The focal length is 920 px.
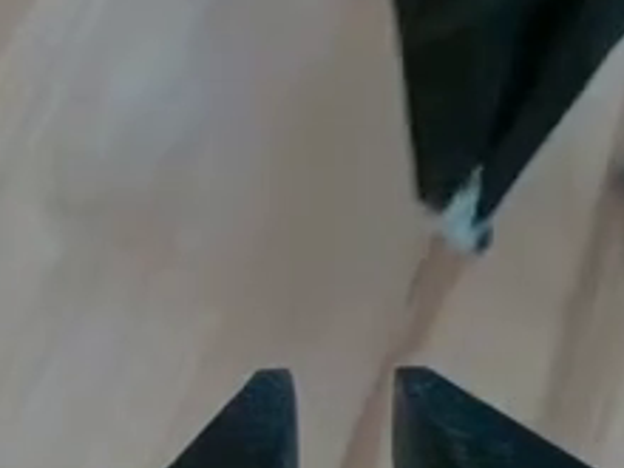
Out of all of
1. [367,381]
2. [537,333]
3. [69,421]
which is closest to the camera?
[69,421]

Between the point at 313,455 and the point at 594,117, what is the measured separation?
15.5cm

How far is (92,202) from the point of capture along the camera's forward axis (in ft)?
0.838

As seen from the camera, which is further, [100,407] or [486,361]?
[486,361]

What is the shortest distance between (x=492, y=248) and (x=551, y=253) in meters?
0.020

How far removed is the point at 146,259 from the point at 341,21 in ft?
0.354

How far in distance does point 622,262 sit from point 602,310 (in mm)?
19

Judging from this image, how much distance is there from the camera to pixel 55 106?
26.4cm

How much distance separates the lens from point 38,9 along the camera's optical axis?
0.274 m

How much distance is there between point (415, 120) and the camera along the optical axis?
0.196m

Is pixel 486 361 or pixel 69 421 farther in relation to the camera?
pixel 486 361

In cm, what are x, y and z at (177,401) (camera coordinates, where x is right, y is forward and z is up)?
(-3.6, 24.1, -4.4)

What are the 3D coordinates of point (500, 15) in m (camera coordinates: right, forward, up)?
(0.036, 0.182, 0.043)

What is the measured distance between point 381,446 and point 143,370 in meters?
0.068

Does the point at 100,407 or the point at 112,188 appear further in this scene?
the point at 112,188

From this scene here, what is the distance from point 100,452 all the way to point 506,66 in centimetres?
13.6

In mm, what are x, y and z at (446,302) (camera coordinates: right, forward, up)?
(39, 275, -20)

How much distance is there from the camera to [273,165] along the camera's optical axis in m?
0.276

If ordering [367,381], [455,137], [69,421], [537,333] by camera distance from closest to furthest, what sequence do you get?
[455,137]
[69,421]
[367,381]
[537,333]

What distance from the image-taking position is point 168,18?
28.6cm

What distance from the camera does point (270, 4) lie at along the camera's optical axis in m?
0.299

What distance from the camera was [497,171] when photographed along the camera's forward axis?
19.2cm

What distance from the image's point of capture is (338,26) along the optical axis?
0.303 meters
